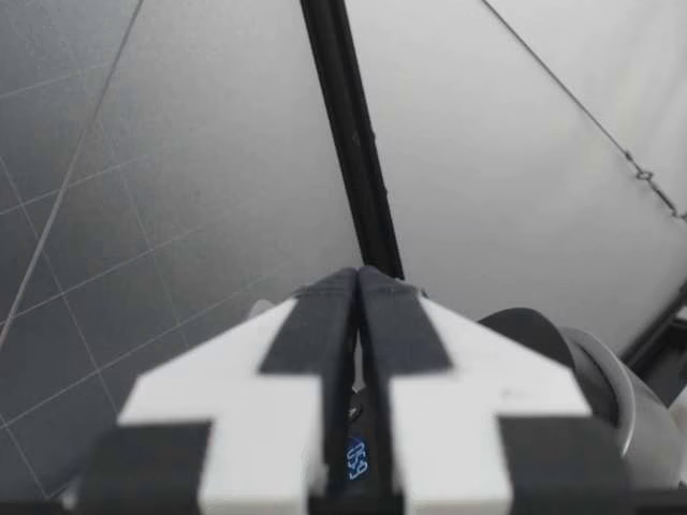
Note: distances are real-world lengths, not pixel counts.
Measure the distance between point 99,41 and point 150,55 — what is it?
0.027m

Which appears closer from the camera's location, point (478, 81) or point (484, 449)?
point (484, 449)

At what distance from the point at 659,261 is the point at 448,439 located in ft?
2.831

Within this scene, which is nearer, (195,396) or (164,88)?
(195,396)

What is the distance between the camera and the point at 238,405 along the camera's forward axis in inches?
2.52

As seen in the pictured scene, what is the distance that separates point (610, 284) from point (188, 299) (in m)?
0.525

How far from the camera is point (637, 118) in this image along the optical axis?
0.746 m

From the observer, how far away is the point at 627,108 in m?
0.729

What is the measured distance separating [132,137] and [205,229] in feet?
0.219

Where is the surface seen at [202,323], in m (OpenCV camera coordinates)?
(-0.096, 0.041, 0.405)

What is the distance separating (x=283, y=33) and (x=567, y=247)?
39.5cm

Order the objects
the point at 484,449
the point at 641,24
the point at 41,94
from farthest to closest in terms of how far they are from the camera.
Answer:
the point at 641,24
the point at 41,94
the point at 484,449

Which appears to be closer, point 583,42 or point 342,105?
point 342,105

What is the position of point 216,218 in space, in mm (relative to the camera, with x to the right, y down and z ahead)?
(-86, -21, 397)

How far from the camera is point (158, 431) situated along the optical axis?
0.060 m

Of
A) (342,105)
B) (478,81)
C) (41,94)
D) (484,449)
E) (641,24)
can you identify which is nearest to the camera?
(484,449)

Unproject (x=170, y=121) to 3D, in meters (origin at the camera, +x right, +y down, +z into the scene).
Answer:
(-0.104, -0.071, 0.367)

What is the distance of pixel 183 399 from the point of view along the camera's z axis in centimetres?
6.5

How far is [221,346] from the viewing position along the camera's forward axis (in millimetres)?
78

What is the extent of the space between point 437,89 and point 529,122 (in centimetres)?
13.0

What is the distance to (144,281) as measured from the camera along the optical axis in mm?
373

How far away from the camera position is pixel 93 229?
349 millimetres

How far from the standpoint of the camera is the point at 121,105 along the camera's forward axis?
347 mm
